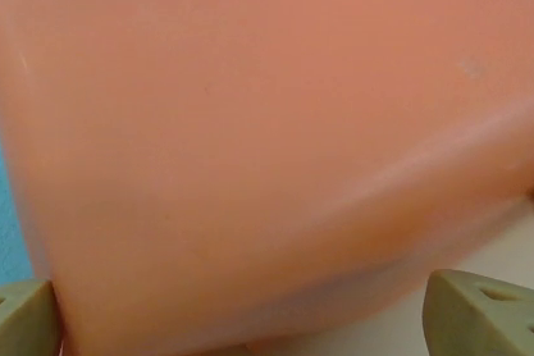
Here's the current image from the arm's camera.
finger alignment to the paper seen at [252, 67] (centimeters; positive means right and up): 0.2, 4.0
